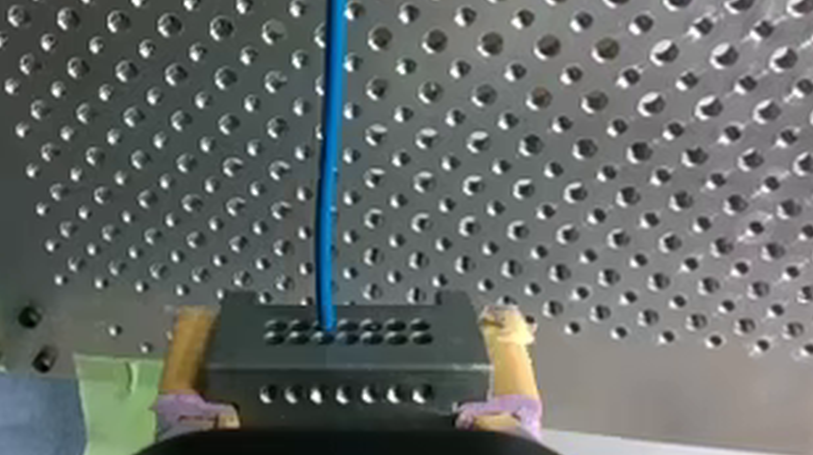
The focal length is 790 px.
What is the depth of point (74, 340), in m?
0.399
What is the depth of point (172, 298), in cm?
37.5
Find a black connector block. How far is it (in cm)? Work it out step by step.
Location: (345, 356)
Endpoints: (203, 359), (488, 359)
Size in pixels = 488 - 203 = 285 px
Physical size ~ 3.9 cm
Depth = focal length * physical size / size in pixels = 790 * 3.9 / 285 = 10.8 cm
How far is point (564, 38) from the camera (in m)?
0.280
